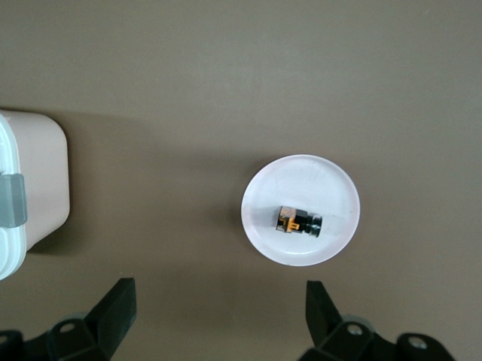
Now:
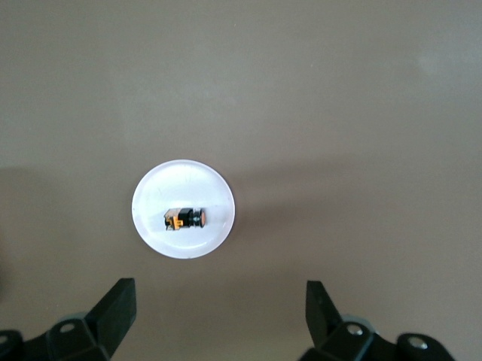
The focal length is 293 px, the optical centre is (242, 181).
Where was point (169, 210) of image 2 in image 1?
[281, 207]
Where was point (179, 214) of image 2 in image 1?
[296, 217]
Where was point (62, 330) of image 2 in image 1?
on the gripper
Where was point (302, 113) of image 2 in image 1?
[469, 136]
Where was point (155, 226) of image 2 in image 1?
[259, 220]
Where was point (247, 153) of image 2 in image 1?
[388, 166]
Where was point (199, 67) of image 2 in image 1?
[366, 53]
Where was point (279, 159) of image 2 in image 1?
[422, 182]
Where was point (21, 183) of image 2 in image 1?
[131, 137]
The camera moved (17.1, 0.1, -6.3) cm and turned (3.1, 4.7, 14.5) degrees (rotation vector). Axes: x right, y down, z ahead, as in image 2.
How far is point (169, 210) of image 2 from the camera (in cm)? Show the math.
In image 1: (281, 207)
Lens distortion: small
With the camera's turn undone = (281, 207) rotated by (-3.1, -4.7, -14.5) degrees = (264, 215)
Shift in x = 264 - 169 = 95 px
Pixels from centre = 264 - 242 = 22 px
Depth = (focal length * move right - pixels from centre * move ahead) / shift = (293 * 17.1 - 22 * (-6.3)) / 95 = (5010.3 - (-138.6)) / 95 = 5148.9 / 95 = 54.2 cm
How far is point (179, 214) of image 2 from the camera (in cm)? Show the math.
In image 1: (296, 217)
Lens distortion: small
With the camera's turn undone = (296, 217) rotated by (-3.1, -4.7, -14.5) degrees = (281, 221)
Shift in x = 281 - 179 = 102 px
Pixels from centre = 281 - 242 = 39 px
Depth = (focal length * move right - pixels from centre * move ahead) / shift = (293 * 17.1 - 39 * (-6.3)) / 102 = (5010.3 - (-245.7)) / 102 = 5256 / 102 = 51.5 cm
